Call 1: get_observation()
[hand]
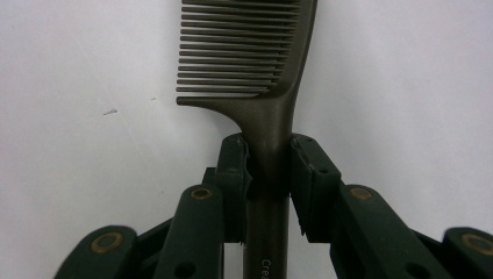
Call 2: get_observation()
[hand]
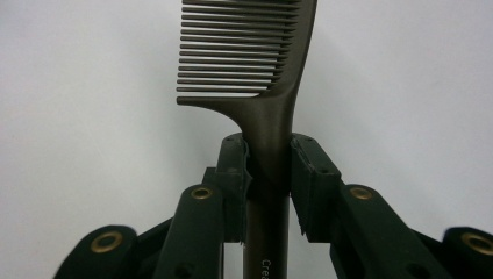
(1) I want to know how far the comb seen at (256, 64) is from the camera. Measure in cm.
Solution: 9.4 cm
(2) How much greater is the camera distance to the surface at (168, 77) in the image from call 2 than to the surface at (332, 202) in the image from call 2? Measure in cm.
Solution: 10.6 cm
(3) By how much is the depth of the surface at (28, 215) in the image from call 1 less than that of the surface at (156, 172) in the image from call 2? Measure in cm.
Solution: 5.1 cm
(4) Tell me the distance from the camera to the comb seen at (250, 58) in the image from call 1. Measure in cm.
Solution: 9.2 cm
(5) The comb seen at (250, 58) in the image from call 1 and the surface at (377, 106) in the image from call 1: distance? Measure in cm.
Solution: 6.9 cm
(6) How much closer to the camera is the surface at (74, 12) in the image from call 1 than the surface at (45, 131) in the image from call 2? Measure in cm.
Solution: 6.2 cm
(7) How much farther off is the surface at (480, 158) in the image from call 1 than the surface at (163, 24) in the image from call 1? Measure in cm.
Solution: 2.4 cm
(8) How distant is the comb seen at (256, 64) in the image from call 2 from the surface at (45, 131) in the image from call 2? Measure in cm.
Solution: 15.5 cm
